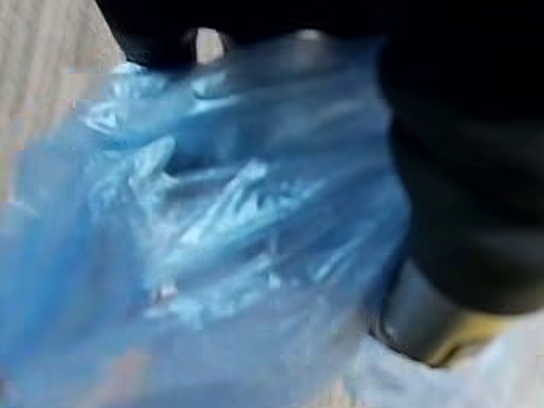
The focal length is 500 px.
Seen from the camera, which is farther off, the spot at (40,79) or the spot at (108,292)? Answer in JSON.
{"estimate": "spot at (40,79)"}
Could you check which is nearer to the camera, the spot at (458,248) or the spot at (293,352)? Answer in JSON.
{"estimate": "spot at (458,248)"}
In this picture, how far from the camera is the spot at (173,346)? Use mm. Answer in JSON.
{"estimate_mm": 102}
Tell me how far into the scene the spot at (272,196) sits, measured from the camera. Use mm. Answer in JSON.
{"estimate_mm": 99}
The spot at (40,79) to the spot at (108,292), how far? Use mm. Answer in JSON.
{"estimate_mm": 621}
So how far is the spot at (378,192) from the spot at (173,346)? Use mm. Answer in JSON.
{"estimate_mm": 51}
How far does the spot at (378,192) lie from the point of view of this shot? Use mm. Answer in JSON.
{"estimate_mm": 92}
